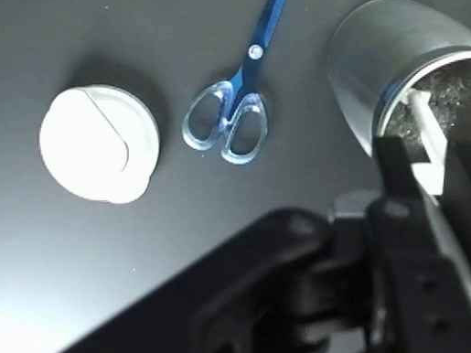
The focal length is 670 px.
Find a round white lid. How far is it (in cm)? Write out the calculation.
Location: (99, 127)
Endpoints: (40, 135), (158, 150)
Span in the image = √((158 - 40)² + (150 - 135)²) = 119 px
Actual span ≈ 8.7 cm
Distance from the camera = focal length · actual span / span in the image = 670 · 8.7 / 119 = 49.0 cm
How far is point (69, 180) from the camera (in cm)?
50.8
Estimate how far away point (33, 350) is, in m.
0.555
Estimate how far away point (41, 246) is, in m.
0.534
